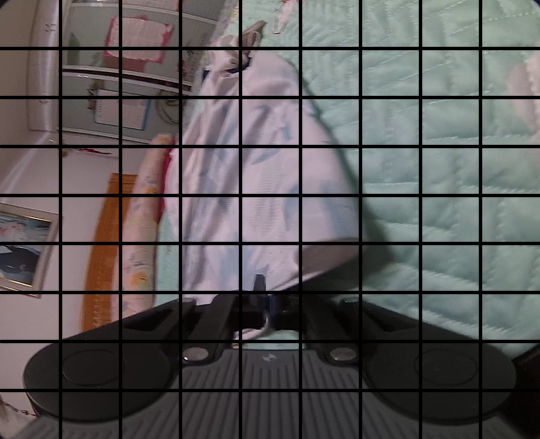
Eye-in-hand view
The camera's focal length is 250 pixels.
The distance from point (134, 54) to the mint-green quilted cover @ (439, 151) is 2698 millimetres.
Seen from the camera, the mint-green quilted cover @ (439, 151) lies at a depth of 68 millimetres.
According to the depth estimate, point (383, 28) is 87 millimetres from the camera.
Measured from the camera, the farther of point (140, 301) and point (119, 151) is point (119, 151).
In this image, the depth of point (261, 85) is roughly 184 millimetres.
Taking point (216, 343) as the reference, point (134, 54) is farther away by 1706 millimetres.
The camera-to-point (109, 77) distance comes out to 1840 millimetres.
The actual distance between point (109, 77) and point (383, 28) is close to 2794 millimetres.
